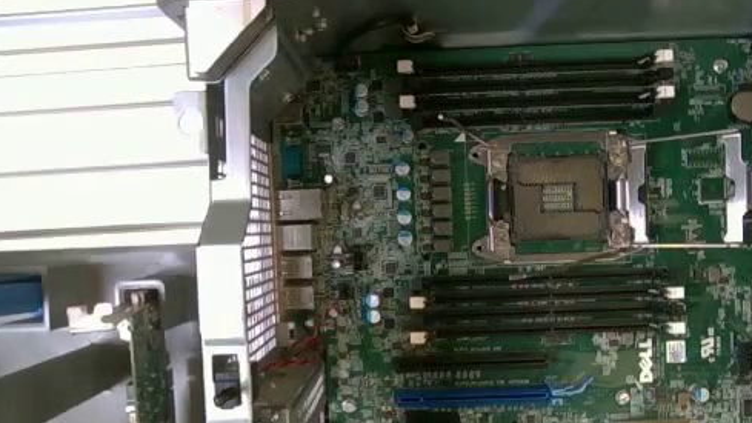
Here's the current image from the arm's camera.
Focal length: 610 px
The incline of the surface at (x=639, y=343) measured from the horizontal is 5°.
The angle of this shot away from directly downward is 6°.
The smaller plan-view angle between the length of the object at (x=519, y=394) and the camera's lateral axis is 4°.
